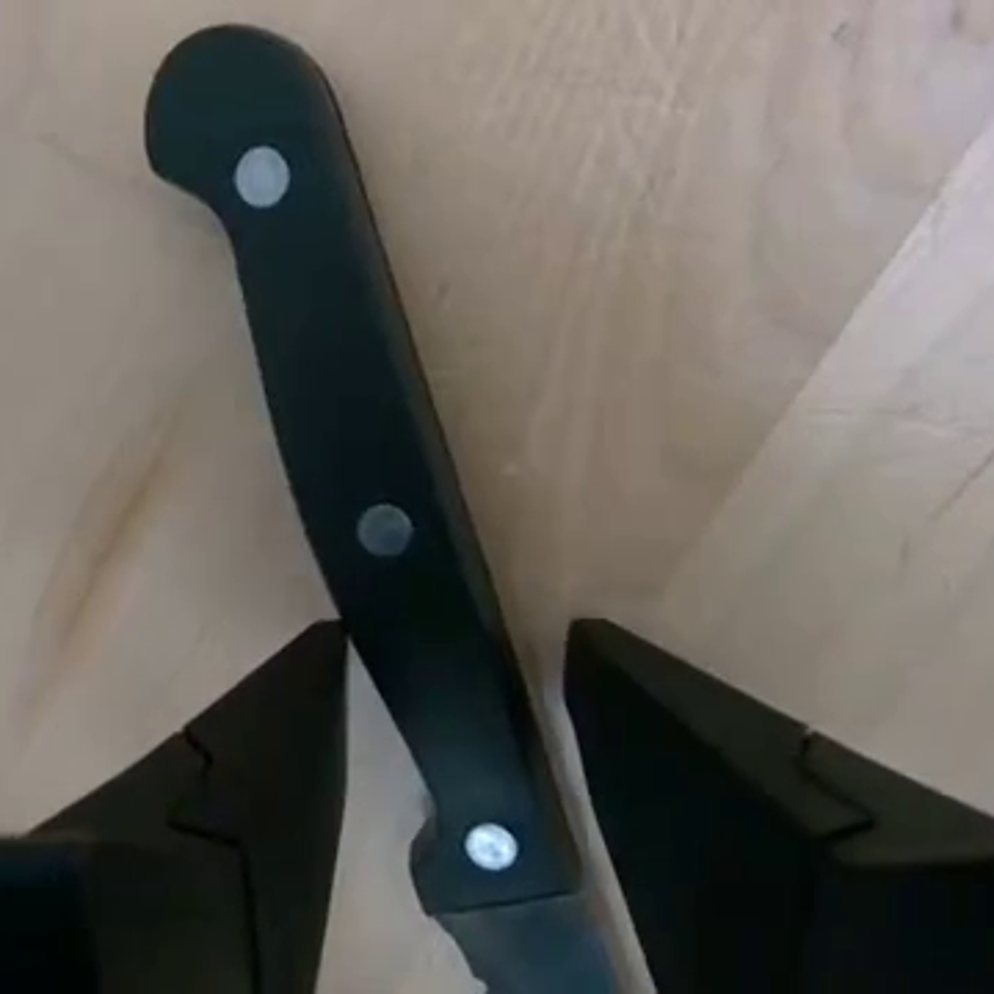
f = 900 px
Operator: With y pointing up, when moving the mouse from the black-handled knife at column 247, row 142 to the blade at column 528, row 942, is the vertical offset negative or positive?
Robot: negative
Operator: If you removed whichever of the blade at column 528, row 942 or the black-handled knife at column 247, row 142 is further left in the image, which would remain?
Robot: the blade
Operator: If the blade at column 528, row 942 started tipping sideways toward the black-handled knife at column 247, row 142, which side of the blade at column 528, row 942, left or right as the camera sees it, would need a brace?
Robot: left
